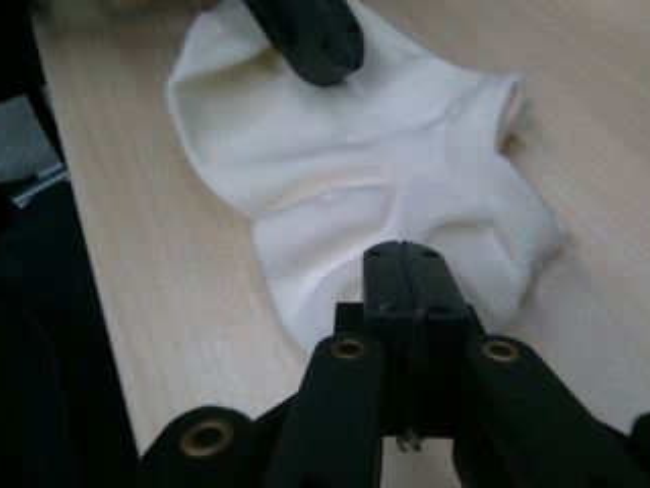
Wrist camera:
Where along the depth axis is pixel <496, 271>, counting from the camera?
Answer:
~9.1 cm
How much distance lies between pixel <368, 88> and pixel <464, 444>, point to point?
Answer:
~11.7 cm
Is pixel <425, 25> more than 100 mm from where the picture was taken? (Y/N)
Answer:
Y
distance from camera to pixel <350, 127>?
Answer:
~14.4 cm
